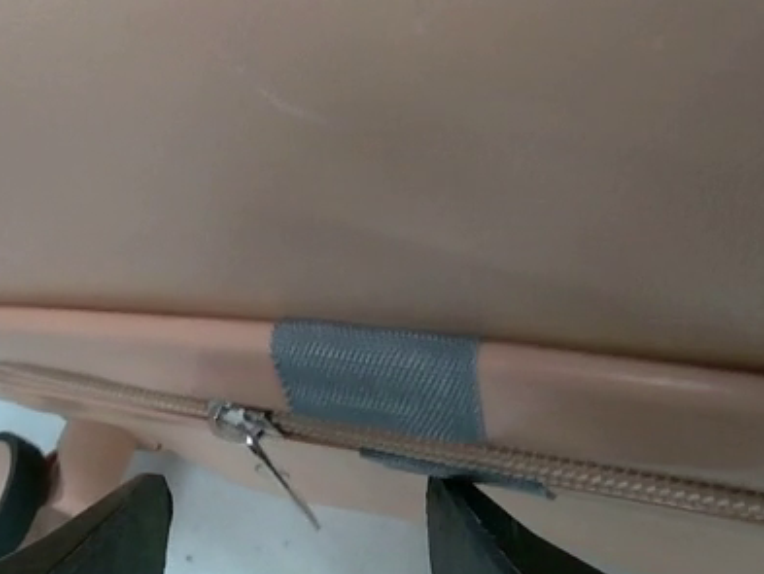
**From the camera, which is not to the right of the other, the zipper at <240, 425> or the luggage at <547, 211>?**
the zipper

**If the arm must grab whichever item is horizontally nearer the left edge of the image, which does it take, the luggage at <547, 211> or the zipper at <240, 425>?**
the zipper

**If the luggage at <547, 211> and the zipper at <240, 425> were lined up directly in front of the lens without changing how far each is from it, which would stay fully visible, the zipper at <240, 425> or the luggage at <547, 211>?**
the luggage

